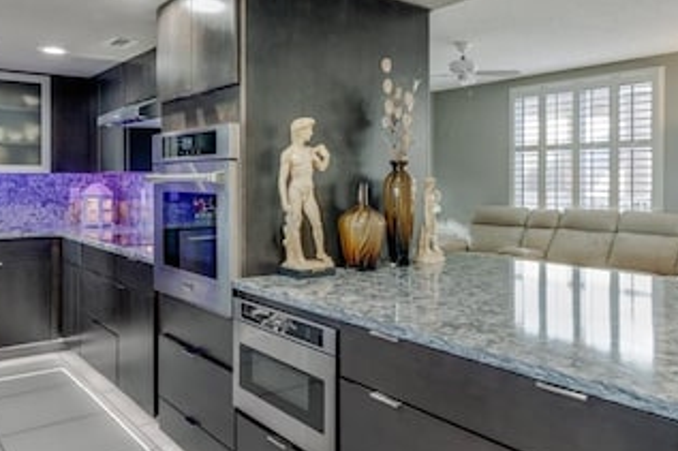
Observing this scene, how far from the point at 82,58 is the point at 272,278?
2905 millimetres

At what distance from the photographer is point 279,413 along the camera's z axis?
2.18 metres

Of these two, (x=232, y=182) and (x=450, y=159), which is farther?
(x=450, y=159)

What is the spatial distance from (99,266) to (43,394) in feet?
2.86

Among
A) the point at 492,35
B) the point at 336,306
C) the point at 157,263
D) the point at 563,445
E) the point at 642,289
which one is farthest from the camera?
the point at 492,35

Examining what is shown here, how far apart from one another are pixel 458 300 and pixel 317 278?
0.67 metres

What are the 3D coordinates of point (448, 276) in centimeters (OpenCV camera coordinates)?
(45, 21, 250)

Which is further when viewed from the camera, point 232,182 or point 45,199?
point 45,199

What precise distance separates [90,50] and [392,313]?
10.8 feet

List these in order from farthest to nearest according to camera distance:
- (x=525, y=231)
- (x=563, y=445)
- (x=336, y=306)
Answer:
(x=525, y=231) → (x=336, y=306) → (x=563, y=445)

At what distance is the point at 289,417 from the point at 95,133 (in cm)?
378

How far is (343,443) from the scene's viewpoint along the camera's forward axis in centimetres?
190

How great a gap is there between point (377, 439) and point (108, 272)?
251 centimetres

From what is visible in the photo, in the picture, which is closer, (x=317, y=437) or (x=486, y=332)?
(x=486, y=332)

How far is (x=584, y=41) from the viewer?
17.6ft

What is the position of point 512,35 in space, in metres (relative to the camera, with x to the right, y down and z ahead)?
(1.48, -1.65, 5.04)

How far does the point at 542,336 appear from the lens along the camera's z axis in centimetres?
153

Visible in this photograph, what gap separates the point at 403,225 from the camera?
2.70m

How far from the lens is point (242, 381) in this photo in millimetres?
2360

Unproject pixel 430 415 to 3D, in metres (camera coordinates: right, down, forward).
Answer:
(0.24, 0.50, 1.59)

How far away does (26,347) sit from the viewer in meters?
4.45

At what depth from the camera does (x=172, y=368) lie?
9.60 ft

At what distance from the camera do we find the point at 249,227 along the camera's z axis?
2.50 m
